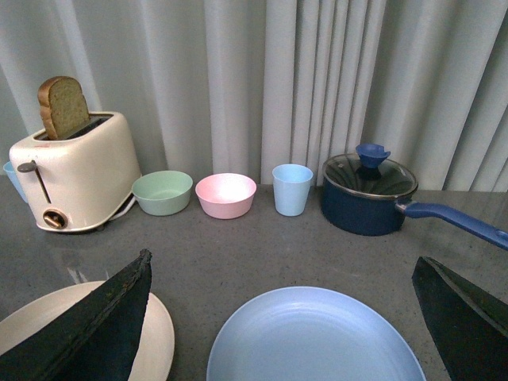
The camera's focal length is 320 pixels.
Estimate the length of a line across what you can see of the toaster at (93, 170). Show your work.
Actual size ≈ 20.8 cm
Opposite edges: (25, 194), (135, 156)
Size in pixels = √((135 - 25)² + (194 - 156)²) = 116 px
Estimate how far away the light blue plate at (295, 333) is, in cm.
36.6
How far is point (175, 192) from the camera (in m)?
0.661
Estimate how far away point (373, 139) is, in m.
0.664
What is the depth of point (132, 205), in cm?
61.7
